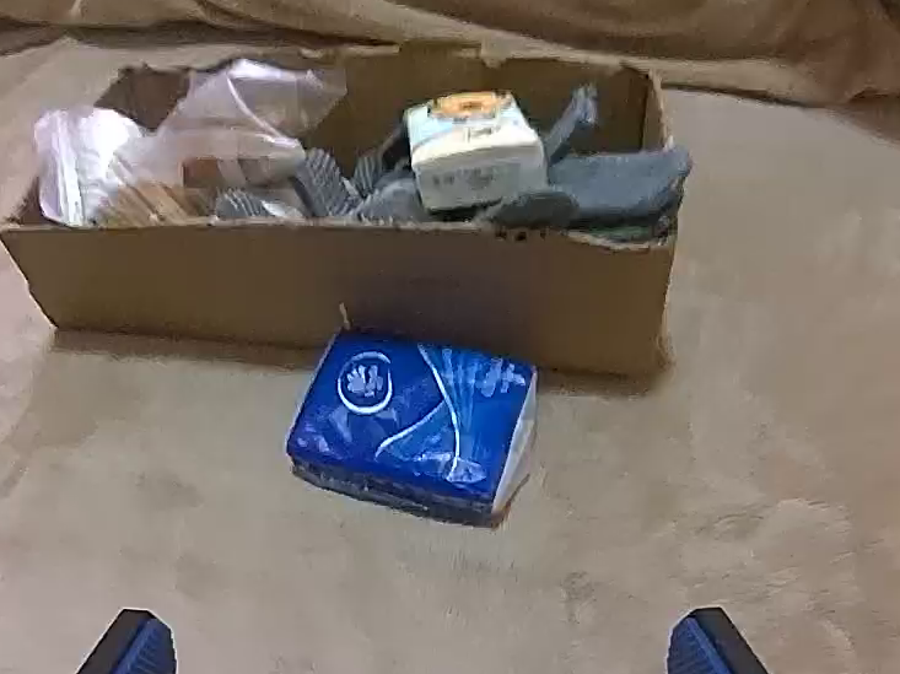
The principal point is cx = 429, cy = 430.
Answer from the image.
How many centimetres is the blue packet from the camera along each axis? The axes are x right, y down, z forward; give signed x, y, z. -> -0.1, 0.5, 24.8
